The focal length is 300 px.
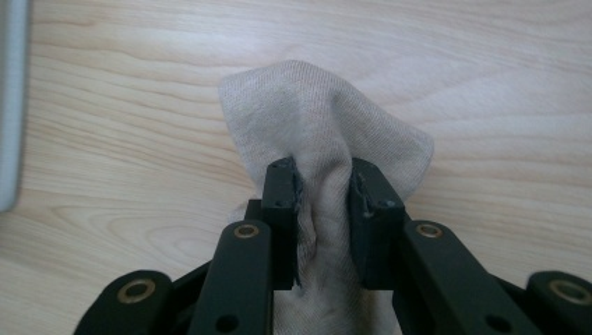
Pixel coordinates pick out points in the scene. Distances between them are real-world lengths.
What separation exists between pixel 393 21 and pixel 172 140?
143mm

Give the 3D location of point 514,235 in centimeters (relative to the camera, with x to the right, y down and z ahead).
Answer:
(11.0, 3.4, 15.1)

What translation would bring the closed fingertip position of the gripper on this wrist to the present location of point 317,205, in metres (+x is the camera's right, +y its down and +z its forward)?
(-0.002, 0.006, -0.017)

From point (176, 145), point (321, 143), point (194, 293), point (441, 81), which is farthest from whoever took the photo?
point (176, 145)

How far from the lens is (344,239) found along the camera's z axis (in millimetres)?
93

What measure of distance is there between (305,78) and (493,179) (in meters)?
0.12

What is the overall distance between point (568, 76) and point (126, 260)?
26.9 cm

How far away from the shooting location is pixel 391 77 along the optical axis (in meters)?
0.16

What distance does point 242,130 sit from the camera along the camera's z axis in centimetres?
10.6

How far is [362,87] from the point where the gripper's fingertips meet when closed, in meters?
0.07

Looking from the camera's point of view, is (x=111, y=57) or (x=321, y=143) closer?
(x=321, y=143)

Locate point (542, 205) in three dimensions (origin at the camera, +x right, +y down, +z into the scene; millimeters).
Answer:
(121, 19, 147)

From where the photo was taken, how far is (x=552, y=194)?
14.6cm

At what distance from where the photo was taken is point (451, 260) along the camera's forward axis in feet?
0.20

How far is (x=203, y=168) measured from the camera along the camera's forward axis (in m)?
0.18

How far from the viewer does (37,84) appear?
0.21 meters

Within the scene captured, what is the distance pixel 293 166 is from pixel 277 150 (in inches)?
0.48

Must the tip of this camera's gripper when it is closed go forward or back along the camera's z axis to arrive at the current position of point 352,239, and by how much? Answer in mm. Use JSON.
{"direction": "back", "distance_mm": 21}

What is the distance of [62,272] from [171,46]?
0.576 ft

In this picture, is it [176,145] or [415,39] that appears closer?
[415,39]

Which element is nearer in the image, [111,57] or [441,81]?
[441,81]

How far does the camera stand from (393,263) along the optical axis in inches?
3.04

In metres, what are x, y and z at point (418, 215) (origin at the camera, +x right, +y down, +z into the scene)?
(0.065, 0.026, 0.160)

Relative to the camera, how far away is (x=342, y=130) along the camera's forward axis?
10.0 cm

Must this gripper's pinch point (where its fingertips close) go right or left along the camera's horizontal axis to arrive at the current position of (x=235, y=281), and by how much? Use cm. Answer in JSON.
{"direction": "left", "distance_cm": 2.0}

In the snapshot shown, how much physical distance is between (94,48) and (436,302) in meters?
0.23

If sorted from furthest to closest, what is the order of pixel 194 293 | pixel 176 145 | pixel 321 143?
pixel 176 145, pixel 321 143, pixel 194 293
